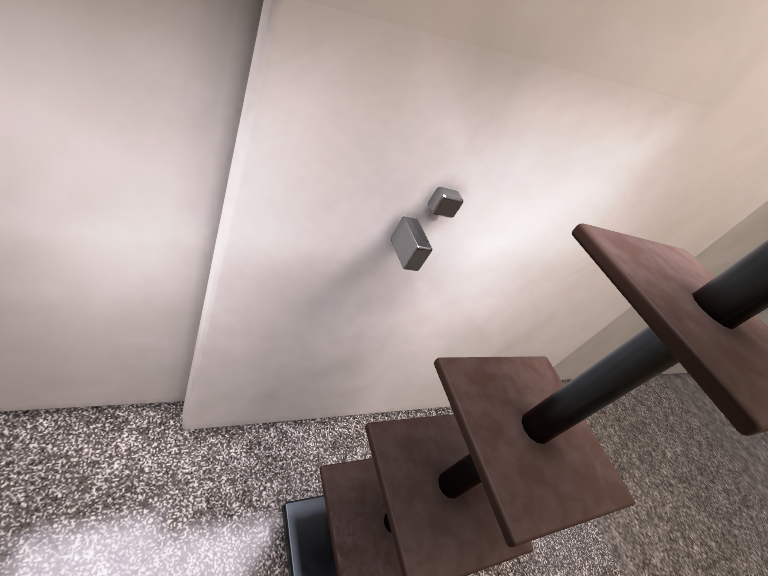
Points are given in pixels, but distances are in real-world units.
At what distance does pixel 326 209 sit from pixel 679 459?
3181mm

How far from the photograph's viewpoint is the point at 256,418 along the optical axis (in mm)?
1627

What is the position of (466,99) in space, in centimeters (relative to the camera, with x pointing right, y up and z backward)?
(16.8, 38.3, -79.8)

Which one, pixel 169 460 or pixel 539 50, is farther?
pixel 169 460

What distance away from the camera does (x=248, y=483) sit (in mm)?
1510

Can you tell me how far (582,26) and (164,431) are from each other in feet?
5.845

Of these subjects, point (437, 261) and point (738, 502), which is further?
point (738, 502)

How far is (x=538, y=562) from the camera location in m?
1.792

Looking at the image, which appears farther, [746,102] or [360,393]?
[360,393]

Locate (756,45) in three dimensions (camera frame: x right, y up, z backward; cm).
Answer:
(85.0, 55.3, -89.5)

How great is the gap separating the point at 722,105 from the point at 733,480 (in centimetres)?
310.4

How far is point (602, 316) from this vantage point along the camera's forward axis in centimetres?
181.8

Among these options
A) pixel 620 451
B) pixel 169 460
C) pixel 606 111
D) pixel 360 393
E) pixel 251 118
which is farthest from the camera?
pixel 620 451

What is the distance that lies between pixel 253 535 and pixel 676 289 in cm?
150.8

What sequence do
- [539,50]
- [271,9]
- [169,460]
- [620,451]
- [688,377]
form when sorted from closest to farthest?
[271,9] < [539,50] < [169,460] < [620,451] < [688,377]

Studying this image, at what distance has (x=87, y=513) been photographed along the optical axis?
4.127 feet

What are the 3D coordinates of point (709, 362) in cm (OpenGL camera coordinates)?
(37.4, -8.6, -45.1)

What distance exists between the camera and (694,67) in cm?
89.4

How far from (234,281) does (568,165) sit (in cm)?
91.2

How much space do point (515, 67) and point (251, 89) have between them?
507 mm

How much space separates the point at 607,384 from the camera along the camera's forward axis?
675 millimetres

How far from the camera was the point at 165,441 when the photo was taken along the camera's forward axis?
148.7cm

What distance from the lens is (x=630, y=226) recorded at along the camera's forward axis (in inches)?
51.76
